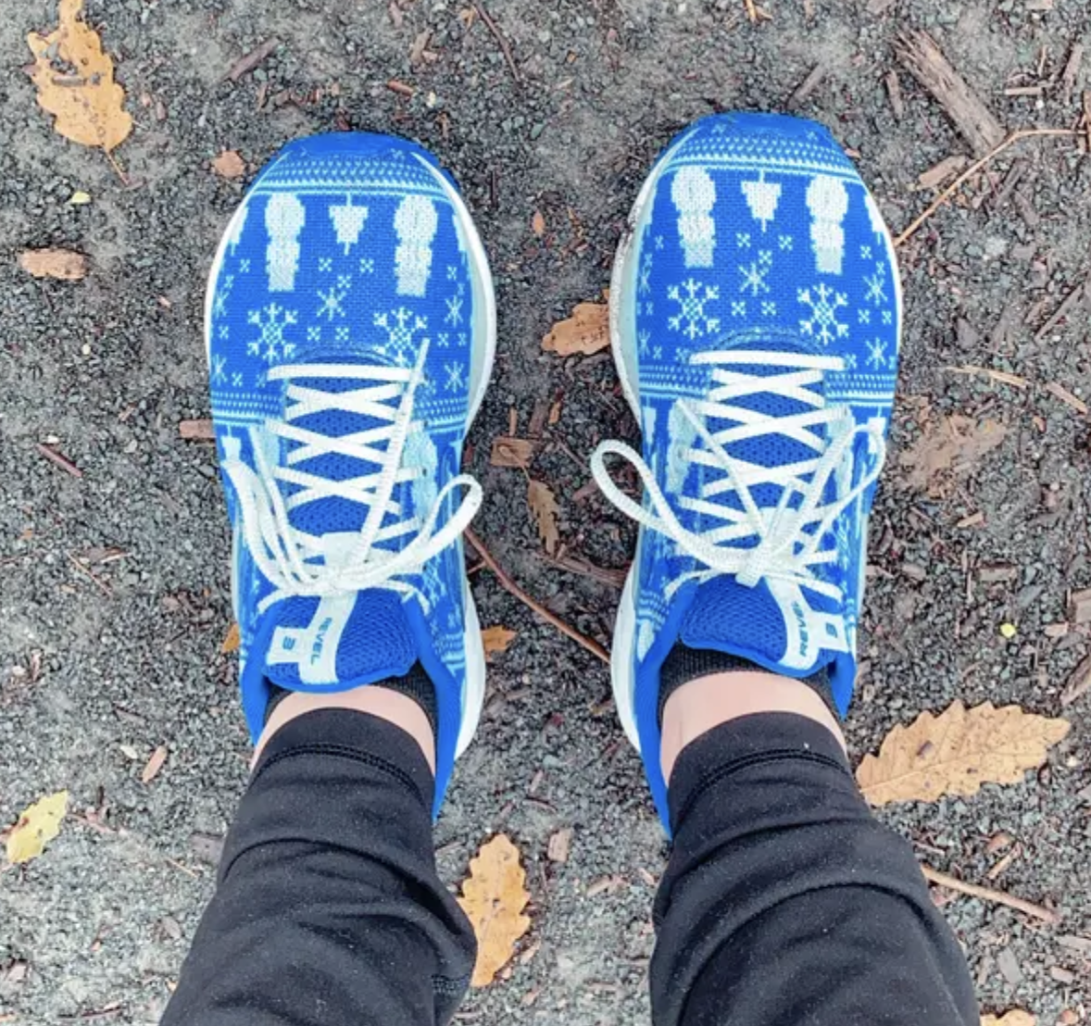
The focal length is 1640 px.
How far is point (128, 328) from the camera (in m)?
0.63
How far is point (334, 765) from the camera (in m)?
0.54
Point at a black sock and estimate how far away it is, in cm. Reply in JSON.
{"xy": [721, 663], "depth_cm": 57.4}
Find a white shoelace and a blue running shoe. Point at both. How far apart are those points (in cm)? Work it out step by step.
White shoelace: at (742, 477), depth: about 59.3 cm
Blue running shoe: at (751, 407), depth: about 60.6 cm
Gap across the image: about 2.6 cm
Depth gap = 60.6 - 59.3 = 1.3 cm
Total distance = sqrt(gap across the image^2 + depth gap^2) = sqrt(2.6^2 + 1.3^2) = 2.9 cm
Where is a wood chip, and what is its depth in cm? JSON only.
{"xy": [949, 91], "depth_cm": 61.6}
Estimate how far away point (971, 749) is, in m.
0.64
